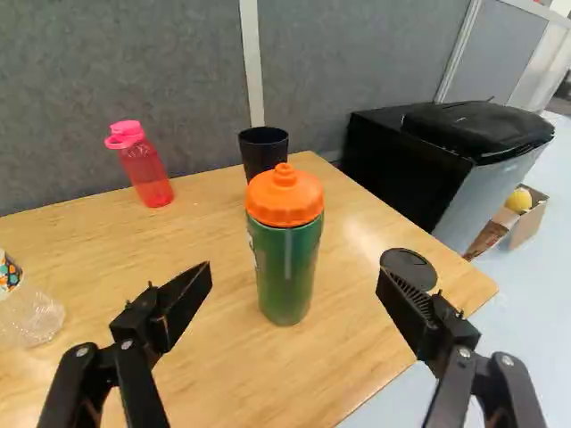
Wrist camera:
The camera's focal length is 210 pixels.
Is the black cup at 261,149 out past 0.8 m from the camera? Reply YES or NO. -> NO.
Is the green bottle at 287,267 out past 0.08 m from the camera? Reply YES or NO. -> YES.
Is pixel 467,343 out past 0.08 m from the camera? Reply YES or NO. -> YES.
